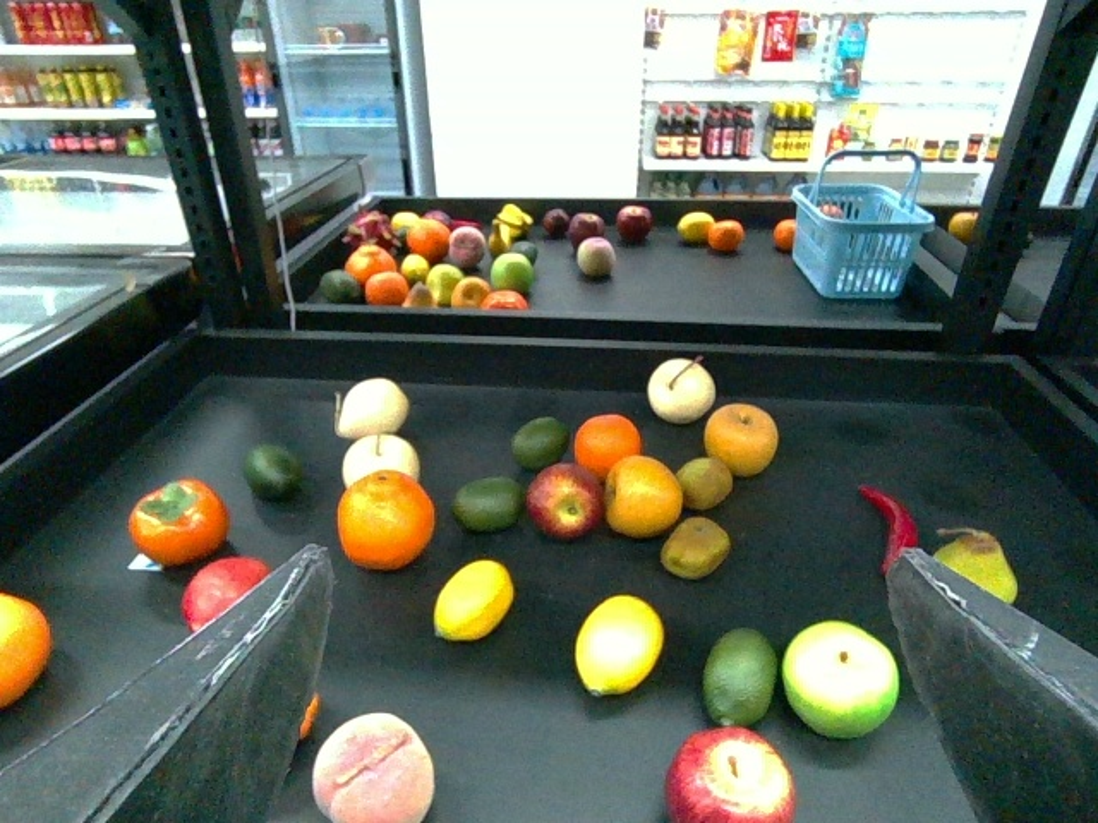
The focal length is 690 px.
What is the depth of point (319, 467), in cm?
82.6
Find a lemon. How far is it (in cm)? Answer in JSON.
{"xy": [620, 643], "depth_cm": 53.9}
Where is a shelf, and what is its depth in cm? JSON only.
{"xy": [601, 352], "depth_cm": 97.5}
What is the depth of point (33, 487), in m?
0.723
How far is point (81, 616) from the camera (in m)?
0.633
